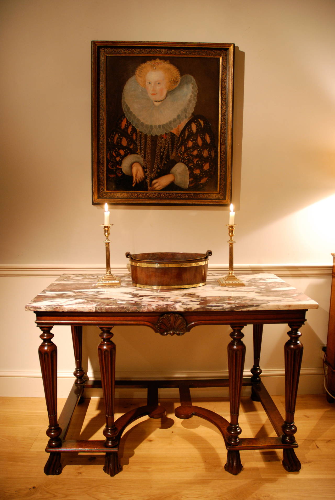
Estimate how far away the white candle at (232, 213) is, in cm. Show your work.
Edge pixels: (232, 203), (231, 225)
Real span ≈ 11.3 cm
Span in the image = sqrt((232 - 231)^2 + (225 - 203)^2) = 22 px
Focal length ≈ 350 px
Distance from the camera = focal length * real span / span in the image = 350 * 11.3 / 22 = 179.8 cm
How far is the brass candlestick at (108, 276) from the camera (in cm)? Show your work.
Edge pixels: (109, 224), (109, 286)
Real span ≈ 33.0 cm
Span in the image = 286 - 224 = 62 px
Distance from the camera = focal length * real span / span in the image = 350 * 33.0 / 62 = 186.3 cm
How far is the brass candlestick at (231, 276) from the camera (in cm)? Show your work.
Edge pixels: (229, 224), (239, 286)
Real span ≈ 33.3 cm
Span in the image = sqrt((239 - 229)^2 + (286 - 224)^2) = 63 px
Distance from the camera = focal length * real span / span in the image = 350 * 33.3 / 63 = 185.0 cm
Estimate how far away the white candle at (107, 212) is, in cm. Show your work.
Edge pixels: (106, 202), (106, 225)
Real span ≈ 11.8 cm
Span in the image = 225 - 202 = 23 px
Distance from the camera = focal length * real span / span in the image = 350 * 11.8 / 23 = 179.6 cm
